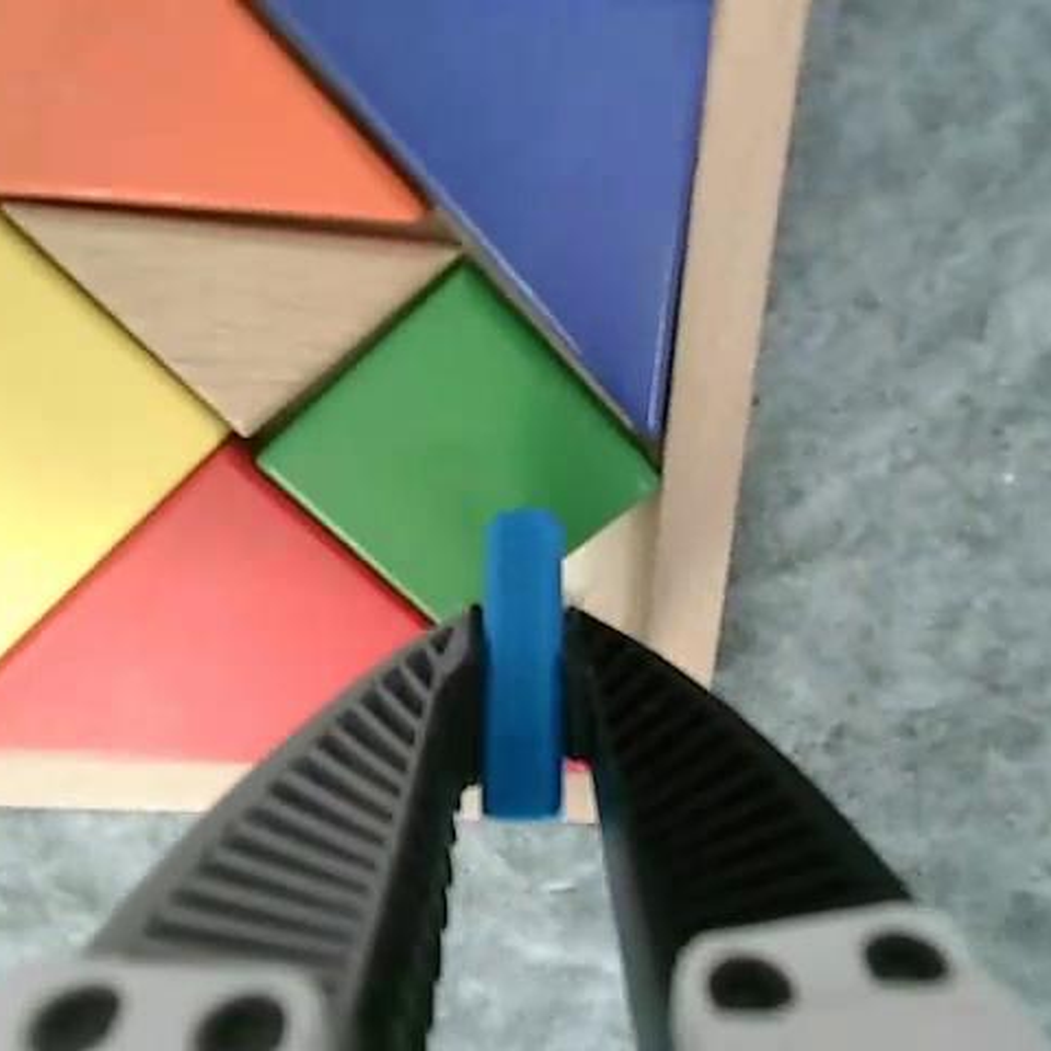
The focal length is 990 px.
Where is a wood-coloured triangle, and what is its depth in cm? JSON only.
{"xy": [248, 307], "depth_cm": 11.4}
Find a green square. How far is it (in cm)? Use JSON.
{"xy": [458, 425], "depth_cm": 11.8}
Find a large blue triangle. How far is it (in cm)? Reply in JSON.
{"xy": [541, 119], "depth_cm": 10.5}
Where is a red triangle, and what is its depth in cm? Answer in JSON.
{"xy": [231, 618], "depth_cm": 12.8}
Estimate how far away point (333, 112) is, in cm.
10.2
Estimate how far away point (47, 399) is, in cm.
11.4
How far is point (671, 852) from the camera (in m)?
0.087
